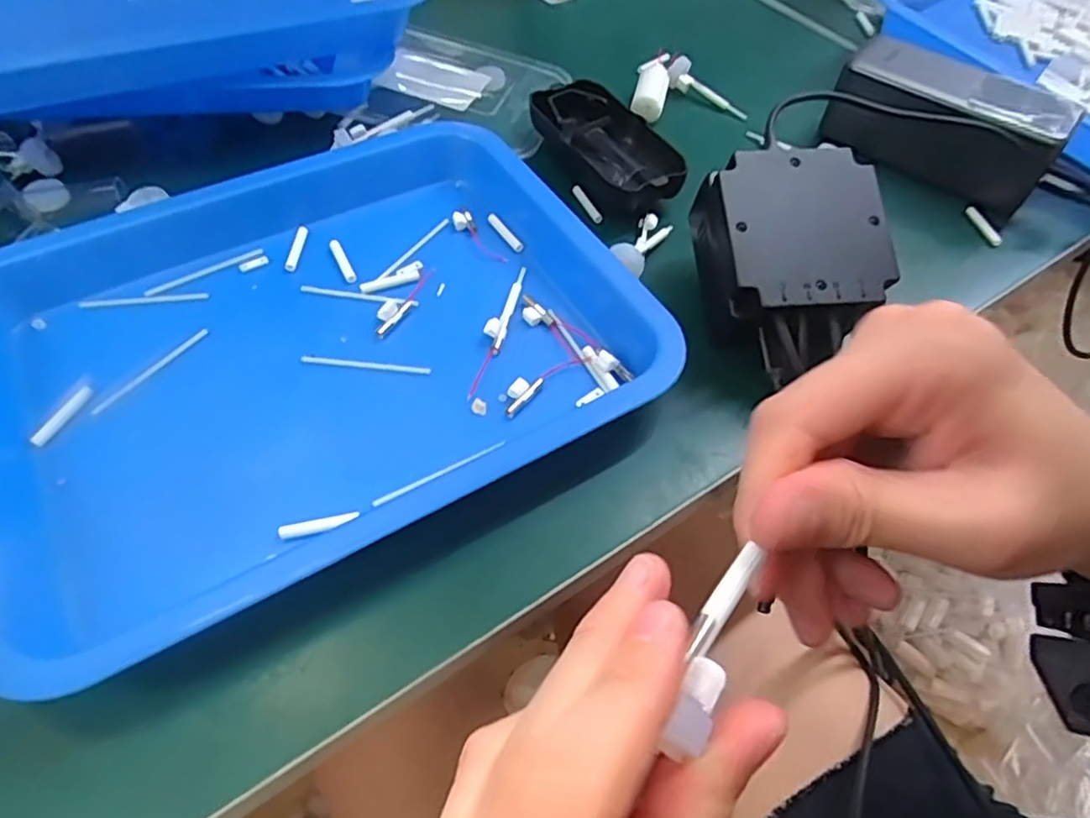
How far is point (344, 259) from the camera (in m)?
0.340
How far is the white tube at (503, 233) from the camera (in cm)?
36.0
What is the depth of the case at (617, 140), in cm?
39.2
